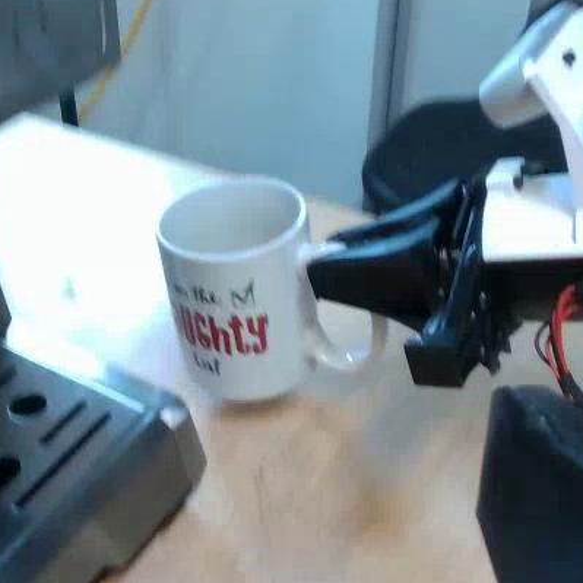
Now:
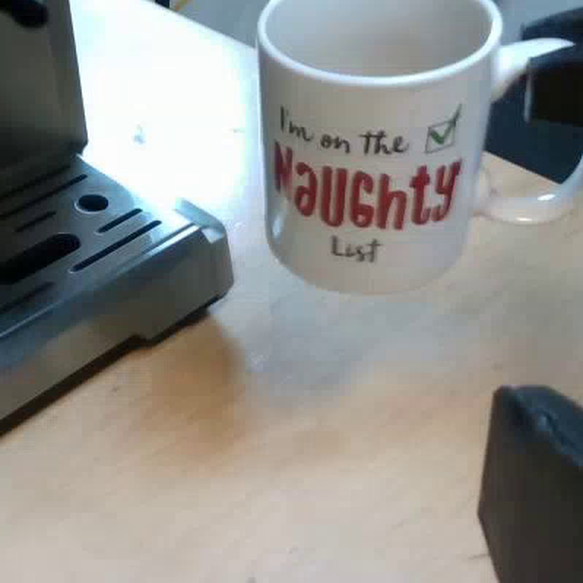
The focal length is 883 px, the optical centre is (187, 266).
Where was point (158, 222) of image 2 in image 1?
[108, 416]
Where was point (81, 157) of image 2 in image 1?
[5, 344]
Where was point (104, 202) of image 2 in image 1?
[41, 401]
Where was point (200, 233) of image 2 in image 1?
[158, 419]
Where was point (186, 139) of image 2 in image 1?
[121, 286]
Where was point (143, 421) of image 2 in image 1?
out of view
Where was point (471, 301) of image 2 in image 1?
[472, 430]
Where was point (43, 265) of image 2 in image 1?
out of view
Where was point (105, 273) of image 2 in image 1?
[56, 502]
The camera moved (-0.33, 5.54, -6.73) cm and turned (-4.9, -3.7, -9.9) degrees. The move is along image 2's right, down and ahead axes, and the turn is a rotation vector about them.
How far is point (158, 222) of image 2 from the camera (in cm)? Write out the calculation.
Same point in image 1: (108, 416)
Lens distortion: small
Corrected for the turn = (108, 416) rotated by (4.9, 3.7, 9.9) degrees = (148, 328)
Shift in y = 328 - 222 = 106 px
Pixels from centre = 328 - 266 = 62 px
Depth = (focal length * move down - pixels from centre * move ahead) / shift = (883 * 5.54 - 62 * (-6.73)) / 106 = (4891.82 - (-417.26)) / 106 = 5309.08 / 106 = 50.1 cm
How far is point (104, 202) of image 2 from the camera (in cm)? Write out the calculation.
Same point in image 1: (41, 401)
Lens distortion: small
Corrected for the turn = (41, 401) rotated by (4.9, 3.7, 9.9) degrees = (86, 302)
Shift in y = 302 - 202 = 100 px
Pixels from centre = 302 - 266 = 36 px
Depth = (focal length * move down - pixels from centre * move ahead) / shift = (883 * 5.54 - 36 * (-6.73)) / 100 = (4891.82 - (-242.28)) / 100 = 5134.1 / 100 = 51.3 cm
